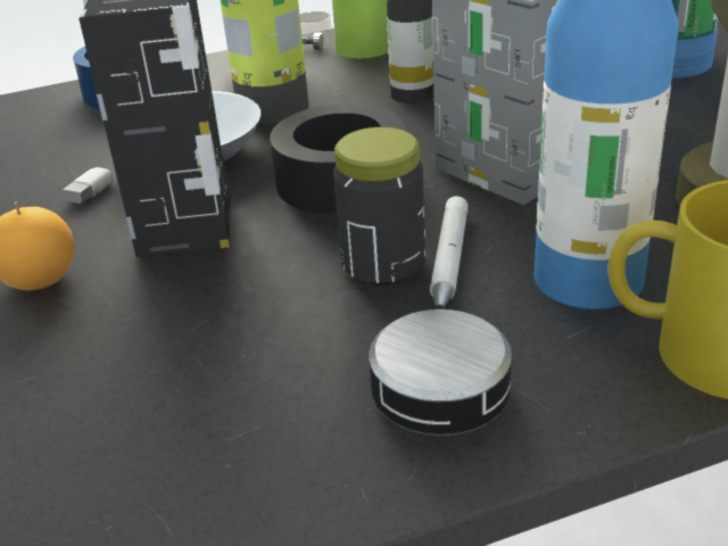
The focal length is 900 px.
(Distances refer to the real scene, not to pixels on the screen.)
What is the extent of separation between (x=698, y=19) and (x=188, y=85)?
1.772 feet

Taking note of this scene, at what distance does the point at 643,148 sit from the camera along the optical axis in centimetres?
56.2

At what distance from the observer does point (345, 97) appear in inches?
37.64

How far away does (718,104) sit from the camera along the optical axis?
0.881 meters

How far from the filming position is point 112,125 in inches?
25.68

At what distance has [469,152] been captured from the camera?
0.767 metres

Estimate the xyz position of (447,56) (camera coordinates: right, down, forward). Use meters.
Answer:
(0.068, -0.176, 0.738)

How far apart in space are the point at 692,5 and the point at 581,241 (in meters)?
0.424

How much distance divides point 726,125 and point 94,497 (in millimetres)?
509

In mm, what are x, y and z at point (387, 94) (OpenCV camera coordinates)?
(24, -187, 953)

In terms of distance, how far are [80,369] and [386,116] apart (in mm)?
348

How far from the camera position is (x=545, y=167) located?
59.6 centimetres

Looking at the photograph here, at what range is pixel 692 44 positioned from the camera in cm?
92.1

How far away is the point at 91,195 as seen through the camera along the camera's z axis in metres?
0.803

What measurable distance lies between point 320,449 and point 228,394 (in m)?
0.080

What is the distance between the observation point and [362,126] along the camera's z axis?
2.647ft

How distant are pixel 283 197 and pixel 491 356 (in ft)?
0.994

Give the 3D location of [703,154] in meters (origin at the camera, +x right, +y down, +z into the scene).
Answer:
(0.268, -0.094, 0.725)
